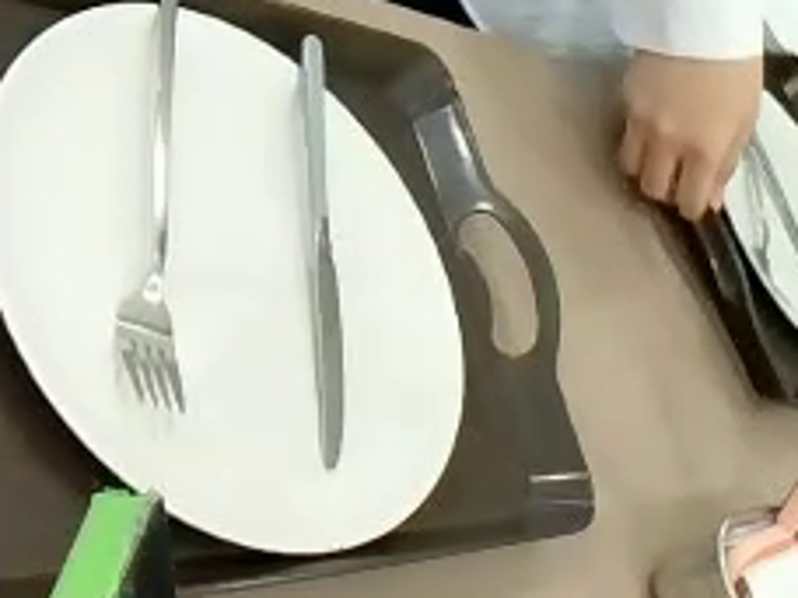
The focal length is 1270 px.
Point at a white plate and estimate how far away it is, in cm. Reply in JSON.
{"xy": [236, 463], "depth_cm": 48.6}
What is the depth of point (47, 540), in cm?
41.7
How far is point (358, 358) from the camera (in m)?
0.568
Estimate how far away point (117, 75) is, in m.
0.529
